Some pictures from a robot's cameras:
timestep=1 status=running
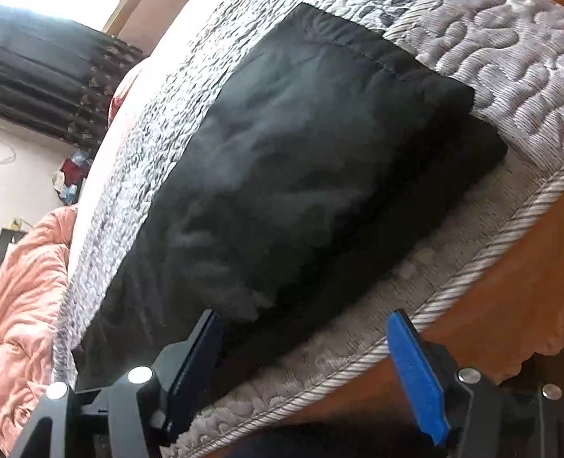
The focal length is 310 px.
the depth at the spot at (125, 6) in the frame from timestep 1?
approximately 84.3 inches

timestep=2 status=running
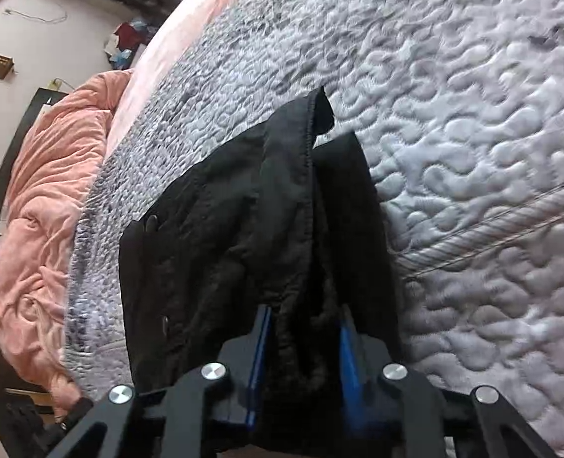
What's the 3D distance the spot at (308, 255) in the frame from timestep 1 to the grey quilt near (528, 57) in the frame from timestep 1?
approximately 7.1 inches

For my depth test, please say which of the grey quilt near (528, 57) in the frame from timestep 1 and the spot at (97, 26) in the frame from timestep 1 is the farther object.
the spot at (97, 26) in the frame from timestep 1

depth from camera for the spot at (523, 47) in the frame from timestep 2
approximately 5.0 inches

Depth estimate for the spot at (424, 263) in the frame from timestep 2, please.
approximately 6.3 inches

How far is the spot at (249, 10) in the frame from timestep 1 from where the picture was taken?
approximately 16.0 inches

